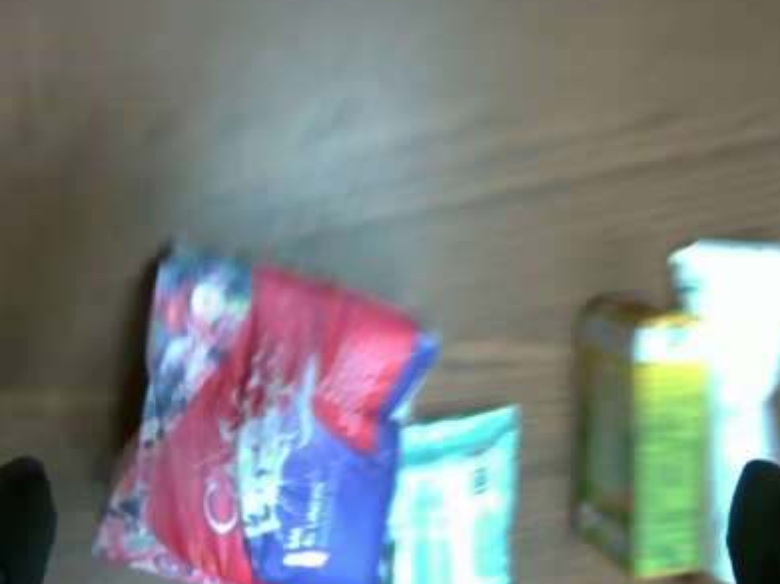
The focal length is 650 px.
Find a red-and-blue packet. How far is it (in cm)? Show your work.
Position in the image: (264, 429)
Edge pixels: (145, 403), (397, 464)
Size in pixels = sqrt((397 - 145)^2 + (464 - 403)^2) = 259 px
Physical size: about 10.8 cm
Distance = focal length * physical size / size in pixels = 650 * 10.8 / 259 = 27.1 cm
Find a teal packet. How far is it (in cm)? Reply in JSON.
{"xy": [451, 503], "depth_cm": 32.9}
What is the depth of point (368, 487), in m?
0.274
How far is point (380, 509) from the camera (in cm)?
28.0
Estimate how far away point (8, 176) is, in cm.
28.8
